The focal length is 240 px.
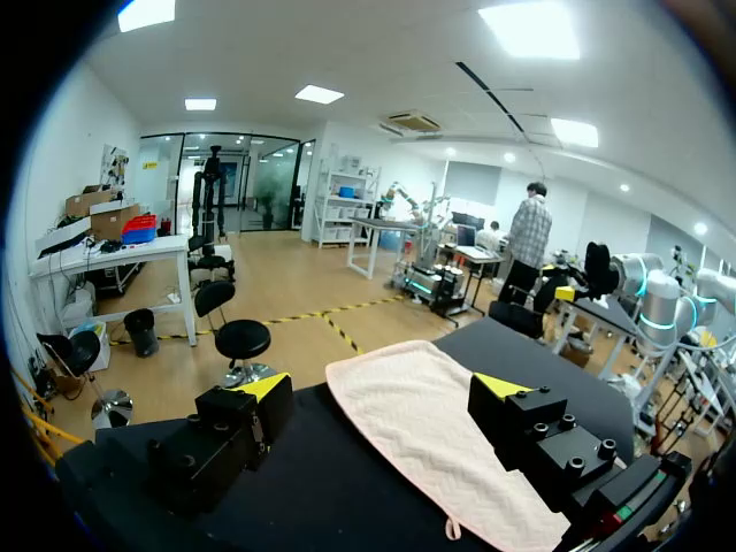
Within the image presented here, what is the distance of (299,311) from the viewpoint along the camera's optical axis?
6.624 ft

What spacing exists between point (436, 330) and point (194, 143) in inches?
176.22

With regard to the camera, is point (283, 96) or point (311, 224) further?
point (311, 224)

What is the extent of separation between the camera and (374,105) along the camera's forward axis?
2.589 meters

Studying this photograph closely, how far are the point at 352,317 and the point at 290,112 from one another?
3.141m

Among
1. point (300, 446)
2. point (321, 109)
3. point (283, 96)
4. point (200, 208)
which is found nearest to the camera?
point (300, 446)

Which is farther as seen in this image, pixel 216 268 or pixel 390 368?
pixel 216 268

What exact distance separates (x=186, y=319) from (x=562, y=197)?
5.540 meters

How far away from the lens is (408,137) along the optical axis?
3.708 metres

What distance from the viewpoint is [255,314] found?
71.78 inches

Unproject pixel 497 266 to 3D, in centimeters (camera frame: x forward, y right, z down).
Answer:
(377.0, 201.7, -31.9)

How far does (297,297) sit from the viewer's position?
224.0cm

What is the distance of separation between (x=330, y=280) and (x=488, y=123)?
2969mm

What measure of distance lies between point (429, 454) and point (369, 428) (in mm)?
105

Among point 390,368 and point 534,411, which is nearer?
point 534,411

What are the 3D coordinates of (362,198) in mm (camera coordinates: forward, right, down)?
(3830, -247, -1426)

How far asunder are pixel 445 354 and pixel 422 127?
11.509 ft

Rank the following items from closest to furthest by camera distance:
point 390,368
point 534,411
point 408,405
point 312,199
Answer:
point 534,411
point 408,405
point 390,368
point 312,199

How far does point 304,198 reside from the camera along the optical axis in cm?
400.7

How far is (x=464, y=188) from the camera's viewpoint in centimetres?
474.9

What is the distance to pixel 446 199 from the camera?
306.7 cm

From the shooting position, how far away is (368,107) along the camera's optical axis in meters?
2.670

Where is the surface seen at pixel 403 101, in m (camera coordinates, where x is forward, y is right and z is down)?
(2.419, 0.316, -2.305)
